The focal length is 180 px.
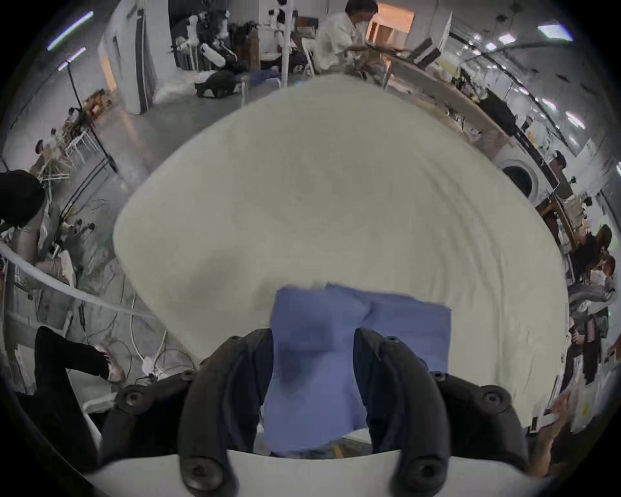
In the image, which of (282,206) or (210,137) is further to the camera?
(210,137)

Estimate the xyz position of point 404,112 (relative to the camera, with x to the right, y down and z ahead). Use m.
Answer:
(0.346, -0.504, 0.501)

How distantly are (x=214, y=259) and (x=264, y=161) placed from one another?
0.185m

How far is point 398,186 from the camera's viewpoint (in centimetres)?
30.0

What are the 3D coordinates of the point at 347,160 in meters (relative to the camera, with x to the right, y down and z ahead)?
(0.068, -0.165, 0.311)

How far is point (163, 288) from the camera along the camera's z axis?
0.188m

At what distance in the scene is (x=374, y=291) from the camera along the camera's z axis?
0.223 m

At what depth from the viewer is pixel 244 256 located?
22.1 centimetres

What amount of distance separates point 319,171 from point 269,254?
16.5 centimetres

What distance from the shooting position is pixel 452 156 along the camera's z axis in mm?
415

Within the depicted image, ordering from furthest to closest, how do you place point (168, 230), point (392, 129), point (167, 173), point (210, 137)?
point (392, 129) > point (210, 137) > point (167, 173) > point (168, 230)

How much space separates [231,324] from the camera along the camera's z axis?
0.612 feet

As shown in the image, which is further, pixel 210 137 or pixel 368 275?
pixel 210 137

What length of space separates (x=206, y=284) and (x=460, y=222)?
44.8cm

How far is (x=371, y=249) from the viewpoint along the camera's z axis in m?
0.244

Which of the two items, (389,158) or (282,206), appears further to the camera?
(389,158)

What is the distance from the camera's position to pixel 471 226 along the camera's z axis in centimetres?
29.2

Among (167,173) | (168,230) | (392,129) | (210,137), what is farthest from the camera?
(392,129)

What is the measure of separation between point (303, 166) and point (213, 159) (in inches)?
6.57

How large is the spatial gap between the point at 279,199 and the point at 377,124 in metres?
0.364

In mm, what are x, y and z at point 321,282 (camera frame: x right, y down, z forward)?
(13, 40, 219)

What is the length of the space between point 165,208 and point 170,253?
8.5 centimetres

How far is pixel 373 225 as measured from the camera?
0.260 metres
